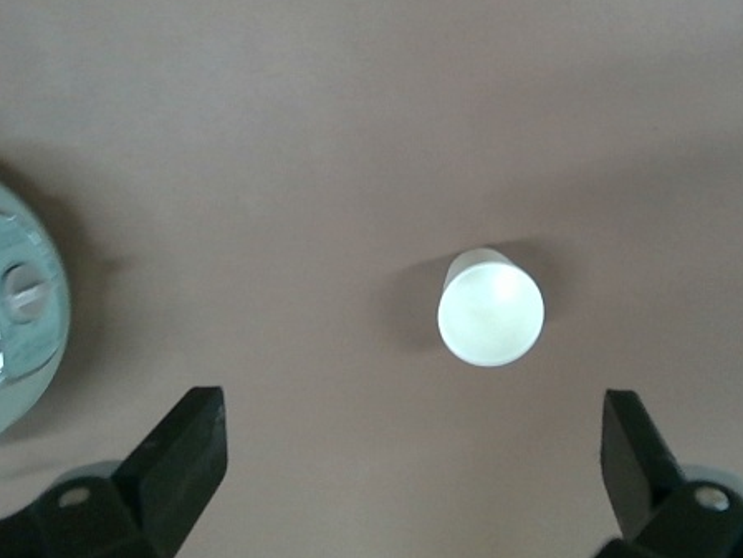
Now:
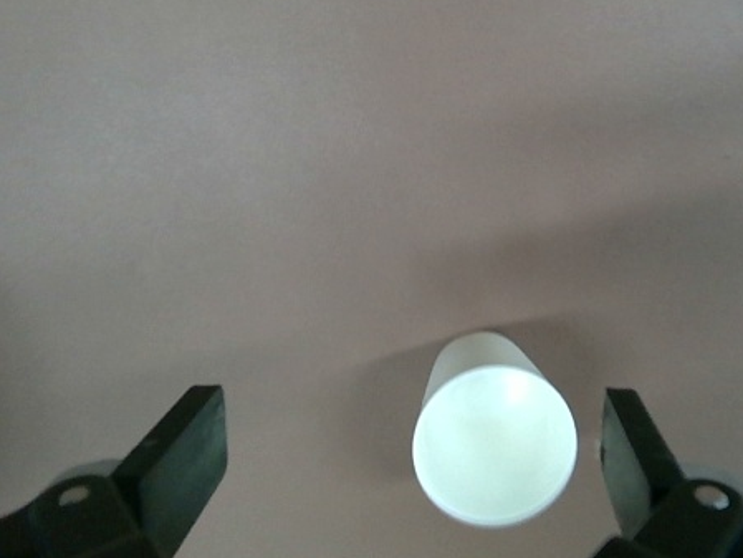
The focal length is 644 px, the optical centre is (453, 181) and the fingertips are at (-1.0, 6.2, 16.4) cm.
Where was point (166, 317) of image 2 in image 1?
[262, 236]
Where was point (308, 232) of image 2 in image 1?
[361, 177]
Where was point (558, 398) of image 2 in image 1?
[533, 286]
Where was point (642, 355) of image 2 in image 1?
[594, 266]
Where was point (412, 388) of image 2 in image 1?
[434, 285]
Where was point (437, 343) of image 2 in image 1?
[451, 255]
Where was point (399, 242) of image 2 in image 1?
[426, 185]
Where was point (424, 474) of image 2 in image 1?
[445, 334]
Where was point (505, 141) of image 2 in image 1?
[502, 114]
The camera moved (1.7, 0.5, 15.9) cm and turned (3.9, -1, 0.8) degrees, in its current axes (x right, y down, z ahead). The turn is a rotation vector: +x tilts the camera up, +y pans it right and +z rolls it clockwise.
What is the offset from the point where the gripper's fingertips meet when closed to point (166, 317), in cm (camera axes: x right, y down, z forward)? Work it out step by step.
Match in image 1: (262, 236)
Lens distortion: small
Without the rotation = (262, 236) rotated by (-3.9, 1, -0.8) degrees = (274, 283)
Parallax in x = 274 − 166 = 108 px
Pixels from centre = 274 − 453 = -179 px
Depth = (focal length × move right − pixels from centre × move ahead) ÷ parallax = (644 × 1.7 − (-179) × 15.9) ÷ 108 = (1094.8 − (-2846.1)) ÷ 108 = 3940.9 ÷ 108 = 36.5 cm
Right of the camera ≈ -16.4 cm
Down from the camera ≈ 7.8 cm
From the fingertips = (right, down, depth) − fingertips = (-16.4, 7.8, 36.5) − (-1.0, 6.2, 16.4) = (-15.4, 1.6, 20.1) cm
Between the fingers? no
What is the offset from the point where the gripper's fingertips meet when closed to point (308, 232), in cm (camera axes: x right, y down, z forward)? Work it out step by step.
Match in image 1: (361, 177)
Lens distortion: small
Without the rotation = (361, 177) rotated by (-3.9, 1, -0.8) degrees = (373, 222)
Parallax in x = 373 − 308 = 65 px
Pixels from centre = 373 − 453 = -80 px
Depth = (focal length × move right − pixels from centre × move ahead) ÷ parallax = (644 × 1.7 − (-80) × 15.9) ÷ 65 = (1094.8 − (-1272)) ÷ 65 = 2366.8 ÷ 65 = 36.4 cm
Right of the camera = (x − centre x) × depth ÷ focal length = (308 − 453) × 36.4 ÷ 644 = -8.2 cm
Down from the camera = (y − centre y) × depth ÷ focal length = (232 − 181) × 36.4 ÷ 644 = 2.9 cm
From the fingertips = (right, down, depth) − fingertips = (-8.2, 2.9, 36.4) − (-1.0, 6.2, 16.4) = (-7.2, -3.3, 20.0) cm
Between the fingers? no
